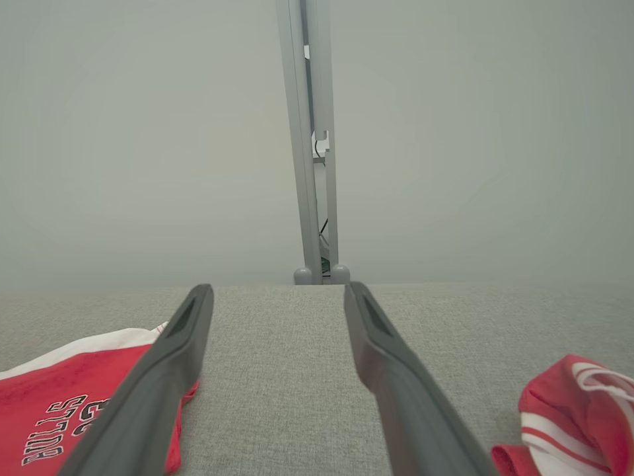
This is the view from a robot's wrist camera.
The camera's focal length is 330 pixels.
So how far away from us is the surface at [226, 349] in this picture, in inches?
roughly 10.9 inches

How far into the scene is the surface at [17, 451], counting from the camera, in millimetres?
roughly 163 millimetres

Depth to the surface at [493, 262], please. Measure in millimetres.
roughly 672 millimetres

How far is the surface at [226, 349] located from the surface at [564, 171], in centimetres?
roughly 62.2 centimetres

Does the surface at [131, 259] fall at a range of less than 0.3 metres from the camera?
no

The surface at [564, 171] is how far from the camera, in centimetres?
roughly 59.6 centimetres

